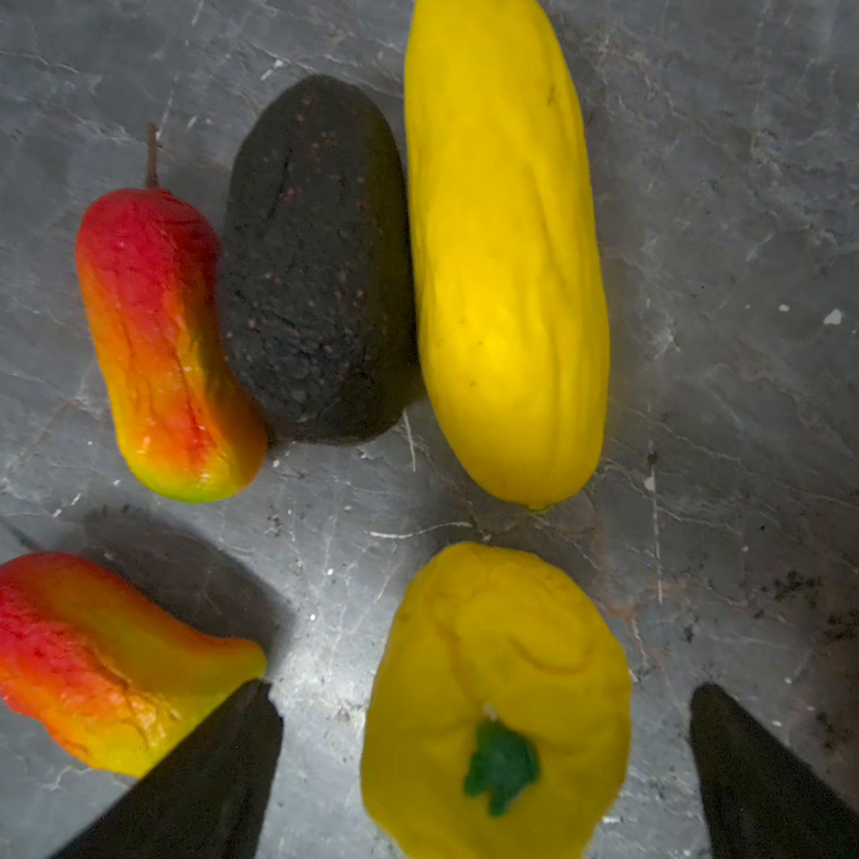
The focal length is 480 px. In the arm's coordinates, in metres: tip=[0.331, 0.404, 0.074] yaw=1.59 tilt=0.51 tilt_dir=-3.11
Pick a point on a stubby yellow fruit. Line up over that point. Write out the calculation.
Stubby yellow fruit: at (496, 653)
Going straight down, the gripper lands at: (486, 702)
Offset right in the picture ≈ 0.002 m
Offset up in the picture ≈ 0.008 m
Picture right, in the arm's axes = (cos(yaw), sin(yaw)) = (cos(1.59), sin(1.59)) = (-0.019, 1.000)
Picture up, in the arm's axes = (-sin(yaw), cos(yaw)) = (-1.000, -0.019)
Move = offset right × picture right + offset up × picture up = 0.002 × (-0.019, 1.000) + 0.008 × (-1.000, -0.019) = (-0.008, 0.002) m
Goal = tip + move = (0.331, 0.404) + (-0.008, 0.002) = (0.323, 0.406) m
Length of the move = √((-0.008)² + 0.002²) = 0.008 m
Lined up already (within 0.02 m)? 0.008 < 0.02, so yes
